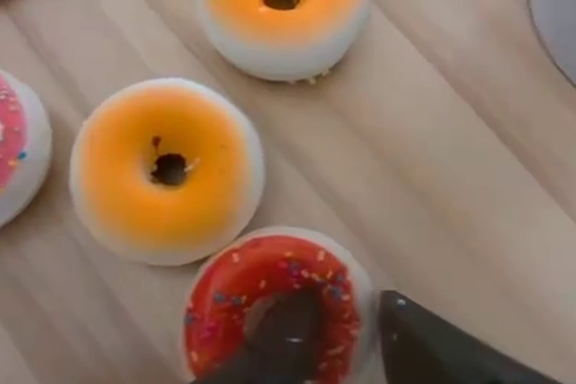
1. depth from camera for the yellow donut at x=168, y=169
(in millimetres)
110 mm
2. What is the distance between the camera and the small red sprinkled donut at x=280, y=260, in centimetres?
10.0 cm
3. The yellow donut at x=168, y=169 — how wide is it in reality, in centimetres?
4.7 cm
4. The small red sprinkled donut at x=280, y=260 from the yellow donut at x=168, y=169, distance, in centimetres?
3.9 cm
